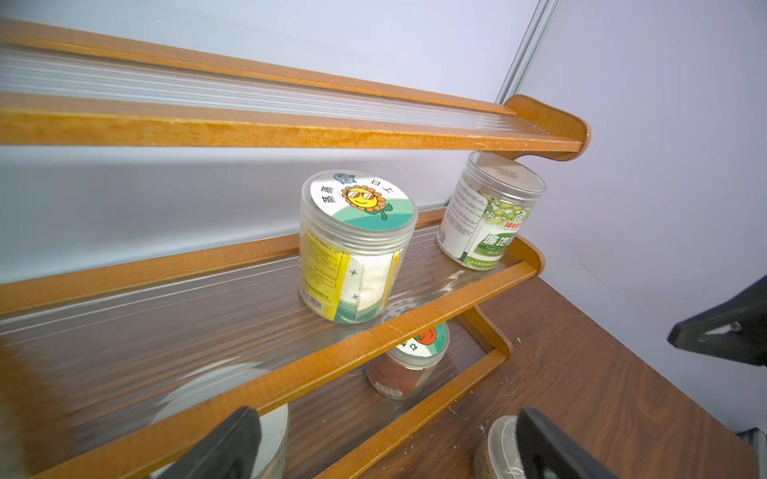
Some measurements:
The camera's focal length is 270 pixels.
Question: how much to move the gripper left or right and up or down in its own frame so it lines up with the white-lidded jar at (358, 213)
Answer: 1.7 centimeters left; 2.9 centimeters up.

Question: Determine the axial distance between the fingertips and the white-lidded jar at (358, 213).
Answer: 11.0 centimeters.

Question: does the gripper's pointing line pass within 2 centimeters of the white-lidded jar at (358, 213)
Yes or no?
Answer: No.

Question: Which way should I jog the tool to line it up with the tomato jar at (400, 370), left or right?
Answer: Right.

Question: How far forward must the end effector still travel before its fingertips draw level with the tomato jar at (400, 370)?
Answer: 14.2 centimeters.

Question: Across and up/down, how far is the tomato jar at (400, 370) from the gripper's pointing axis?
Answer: 1.9 centimeters right; 14.6 centimeters down.

